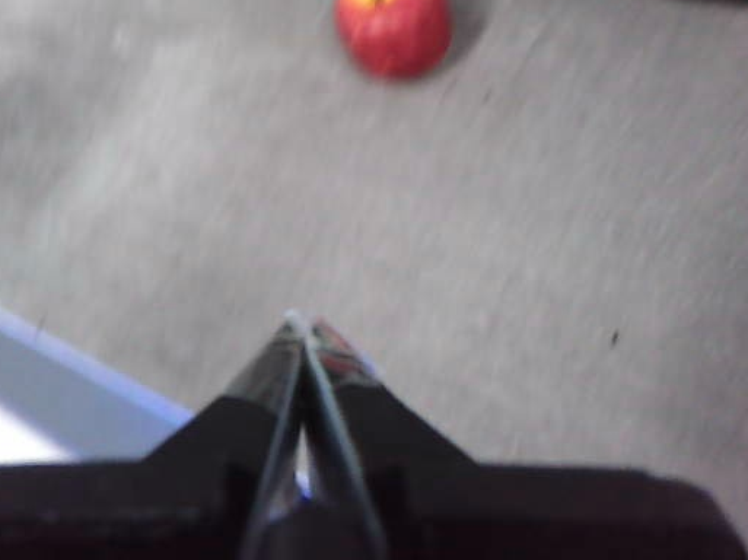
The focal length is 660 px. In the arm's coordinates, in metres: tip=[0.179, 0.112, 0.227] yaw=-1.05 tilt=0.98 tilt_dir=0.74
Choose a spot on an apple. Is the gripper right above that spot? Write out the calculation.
Apple: pixel (391, 6)
Going straight down, the gripper lands at: (441, 509)
Gap right in the image ≈ 0.008 m, ignoring height (the point only appears left of the landing spot because of the viewpoint)
Gap up in the image ≈ 0.259 m
Image right, in the arm's axes = (cos(yaw), sin(yaw)) = (cos(-1.05), sin(-1.05)) = (0.498, -0.867)
Image up, in the arm's axes = (-sin(yaw), cos(yaw)) = (0.867, 0.498)
Move = gap right · image right + gap up · image up = 0.008 · (0.498, -0.867) + 0.259 · (0.867, 0.498) = (0.229, 0.122) m
Target = tip + move = (0.179, 0.112) + (0.229, 0.122) = (0.408, 0.234) m
Length of the move = √(0.229² + 0.122²) = 0.259 m
Lined up (within 0.02 m)? 0.259 ≥ 0.02, so no
